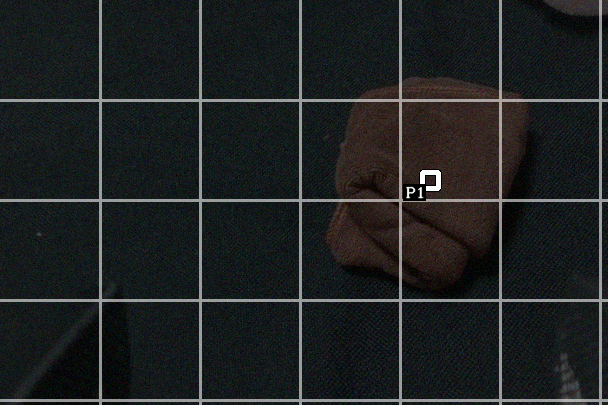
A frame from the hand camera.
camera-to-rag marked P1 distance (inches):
14
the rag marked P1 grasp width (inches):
3
